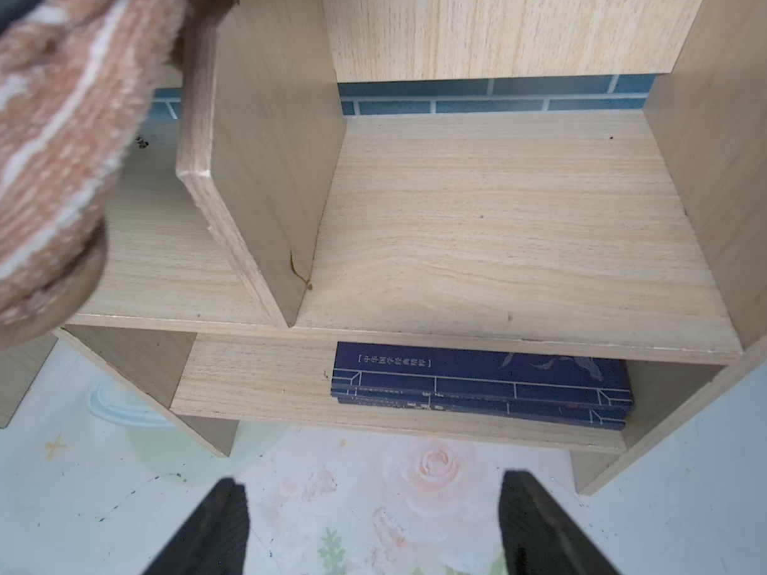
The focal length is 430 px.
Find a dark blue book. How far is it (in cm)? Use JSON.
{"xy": [439, 372], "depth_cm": 28.2}
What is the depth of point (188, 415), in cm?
34.5
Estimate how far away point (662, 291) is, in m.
0.189
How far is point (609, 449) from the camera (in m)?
0.274
